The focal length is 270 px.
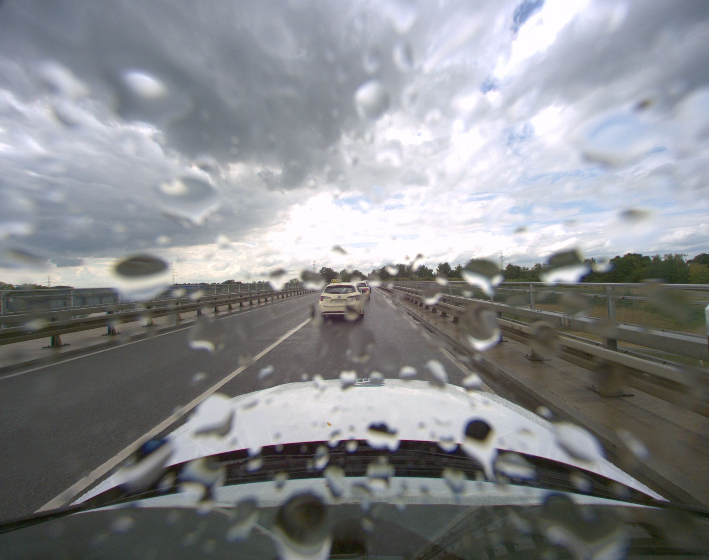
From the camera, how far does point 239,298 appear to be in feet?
47.8

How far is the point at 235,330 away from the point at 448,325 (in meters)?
6.60

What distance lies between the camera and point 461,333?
22.5 ft

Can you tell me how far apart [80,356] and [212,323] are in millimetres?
4166

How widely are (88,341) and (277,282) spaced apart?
25.0 metres

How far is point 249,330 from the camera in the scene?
8328mm

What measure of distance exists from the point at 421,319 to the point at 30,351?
33.6ft

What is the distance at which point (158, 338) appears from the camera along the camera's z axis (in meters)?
7.27

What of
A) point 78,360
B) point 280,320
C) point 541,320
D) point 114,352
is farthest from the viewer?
point 280,320

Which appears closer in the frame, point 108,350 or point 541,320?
point 541,320

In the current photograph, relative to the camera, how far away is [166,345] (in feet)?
20.9

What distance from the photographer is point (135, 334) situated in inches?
294

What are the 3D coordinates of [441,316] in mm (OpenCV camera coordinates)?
(2982, 1388, 9701)

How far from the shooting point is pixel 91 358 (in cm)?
533

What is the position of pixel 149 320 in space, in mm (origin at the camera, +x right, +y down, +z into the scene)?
(-8100, 1609, 10237)

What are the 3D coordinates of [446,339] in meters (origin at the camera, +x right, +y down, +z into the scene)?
(2.18, 1.50, 6.64)

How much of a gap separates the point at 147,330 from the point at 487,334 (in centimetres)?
981

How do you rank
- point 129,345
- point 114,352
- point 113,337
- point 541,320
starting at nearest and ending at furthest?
point 541,320 < point 114,352 < point 129,345 < point 113,337

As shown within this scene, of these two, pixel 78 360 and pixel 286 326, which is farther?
pixel 286 326

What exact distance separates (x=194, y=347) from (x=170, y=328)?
3.46m

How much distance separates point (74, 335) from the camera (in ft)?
24.6

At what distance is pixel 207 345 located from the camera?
254 inches
